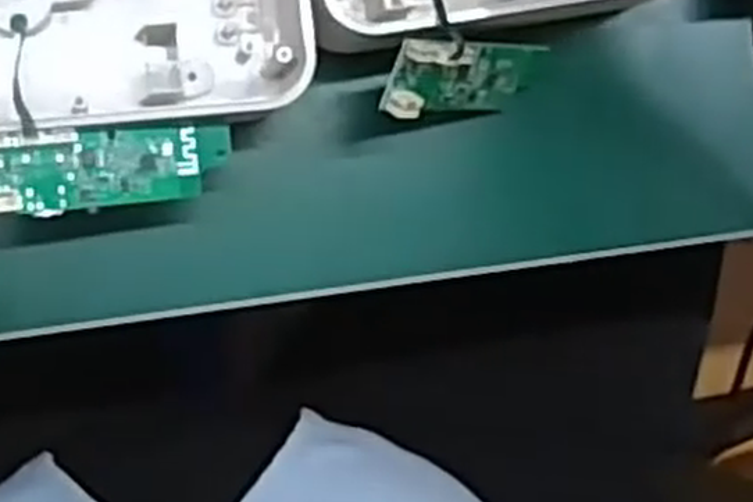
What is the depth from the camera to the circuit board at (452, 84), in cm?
33.4
